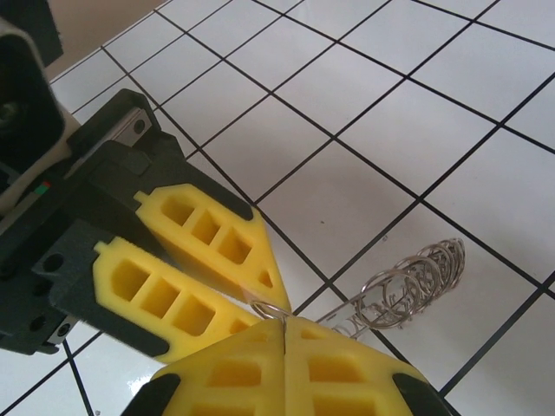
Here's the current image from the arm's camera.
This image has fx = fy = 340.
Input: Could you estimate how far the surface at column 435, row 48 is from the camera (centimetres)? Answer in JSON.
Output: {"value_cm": 34.9}
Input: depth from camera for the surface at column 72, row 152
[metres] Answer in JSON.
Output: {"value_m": 0.127}
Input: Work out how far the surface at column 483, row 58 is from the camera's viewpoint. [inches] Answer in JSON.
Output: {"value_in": 12.9}
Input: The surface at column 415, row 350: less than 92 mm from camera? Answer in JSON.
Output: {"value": false}
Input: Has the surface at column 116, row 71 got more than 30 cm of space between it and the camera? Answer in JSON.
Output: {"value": true}
